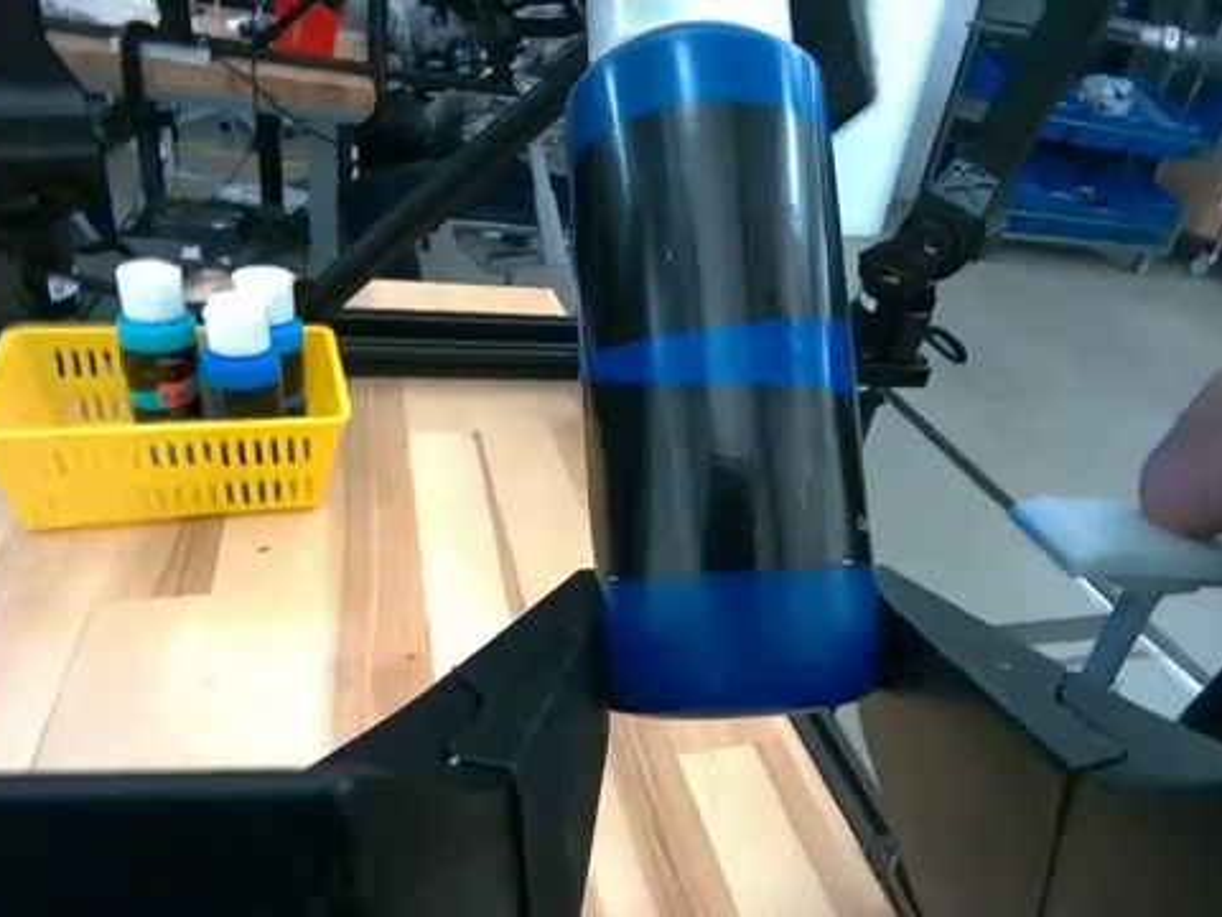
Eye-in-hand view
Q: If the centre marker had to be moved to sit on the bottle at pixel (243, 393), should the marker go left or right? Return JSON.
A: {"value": "left"}
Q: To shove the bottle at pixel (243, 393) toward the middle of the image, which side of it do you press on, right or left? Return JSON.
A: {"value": "left"}
